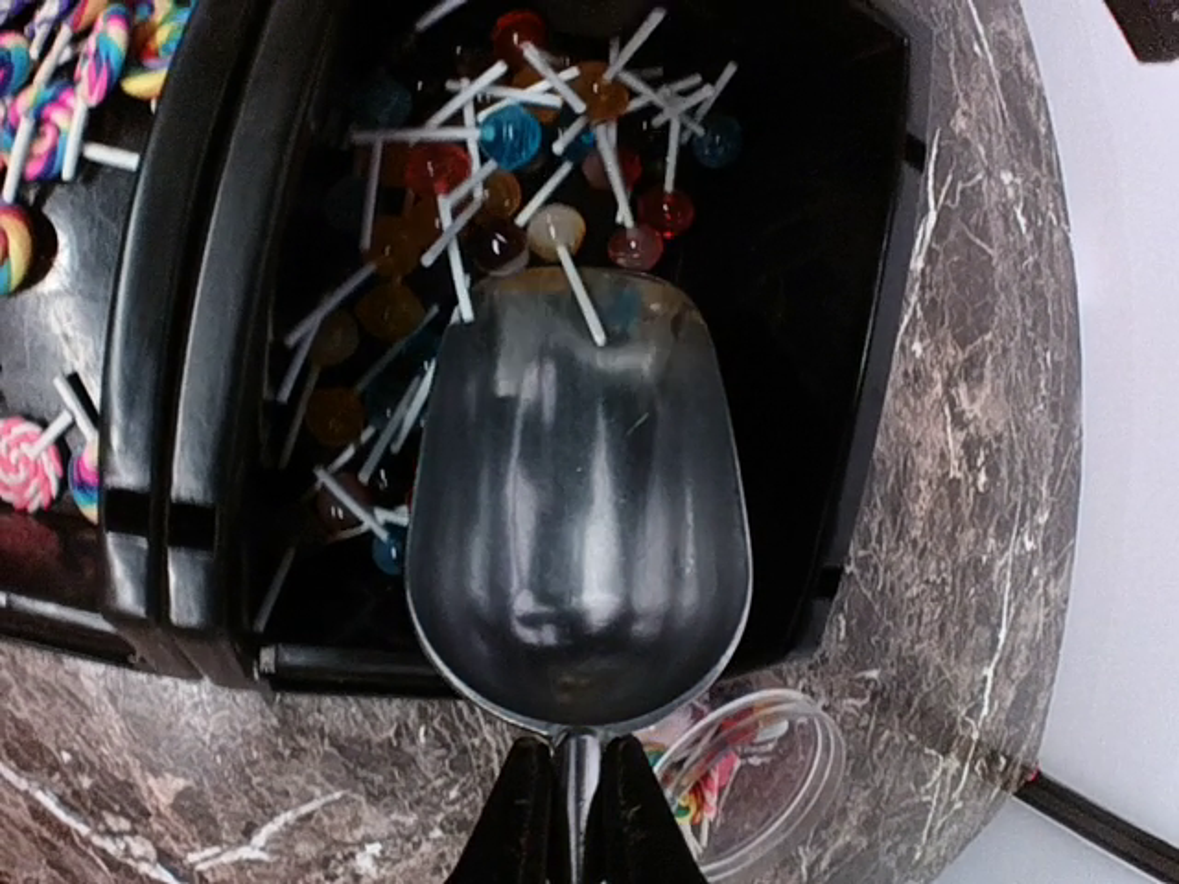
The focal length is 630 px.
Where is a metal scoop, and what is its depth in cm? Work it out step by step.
Position in the image: (579, 575)
Edges: (408, 558), (748, 558)
Size in the image = 748 - 408 = 340 px
Real size: about 5.7 cm
Distance from the camera = focal length * real size / size in the image = 630 * 5.7 / 340 = 10.6 cm
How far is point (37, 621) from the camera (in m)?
0.094
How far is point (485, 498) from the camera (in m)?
0.110
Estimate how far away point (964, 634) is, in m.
0.338
